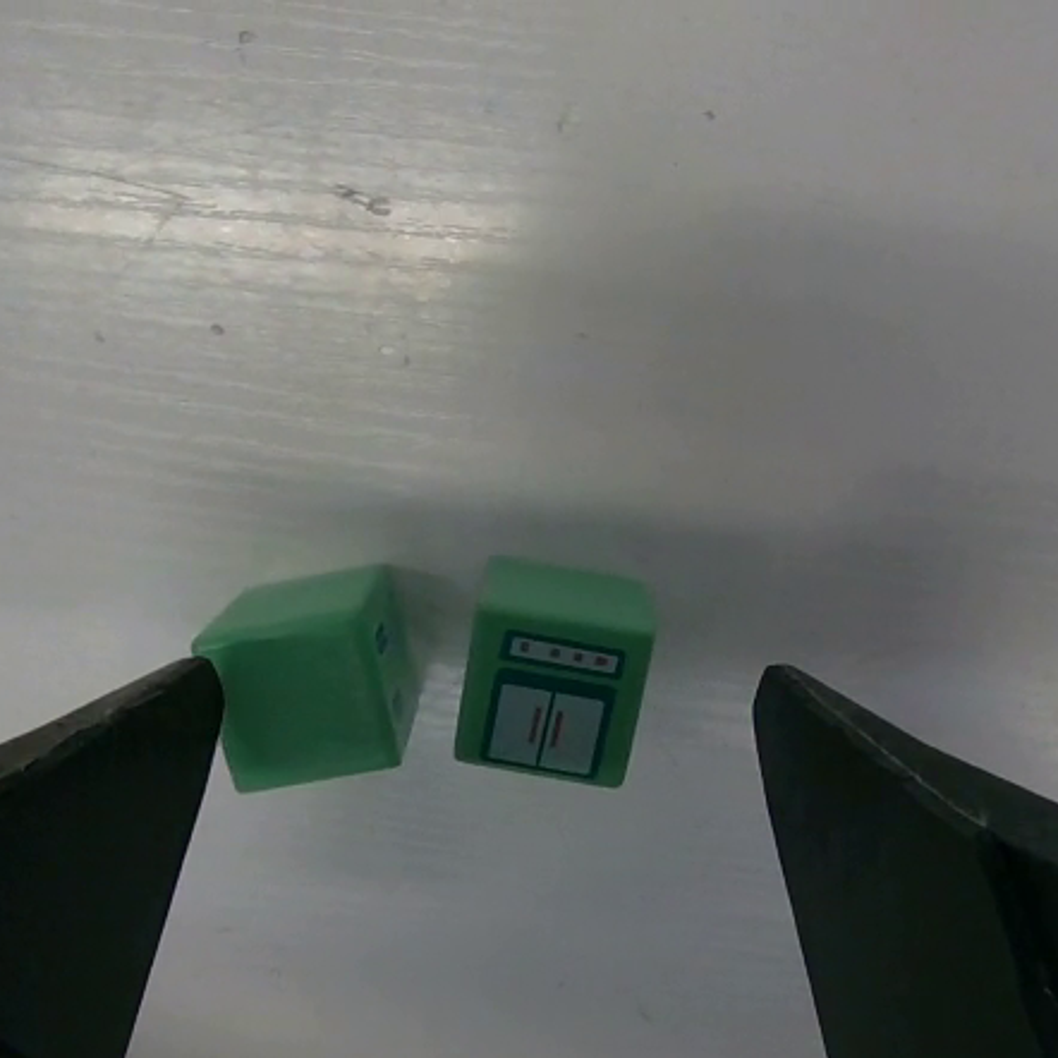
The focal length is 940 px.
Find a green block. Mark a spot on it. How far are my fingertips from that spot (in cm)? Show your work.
Where the fingertips would meet: at (482, 688), depth ≈ 14.9 cm
Green block: at (558, 659), depth ≈ 15.4 cm
Forward = object depth - fingertip depth = 15.4 - 14.9 = 0.5 cm
Right of the fingertips ≈ 1.2 cm
Down from the fingertips ≈ -0.4 cm
Straight-line distance = sqrt(forward^2 + right^2 + down^2) = sqrt(0.5^2 + 1.2^2 + (-0.4)^2) = 1.4 cm
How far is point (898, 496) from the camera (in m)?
0.175
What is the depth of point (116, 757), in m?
0.115
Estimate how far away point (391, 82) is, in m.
0.158
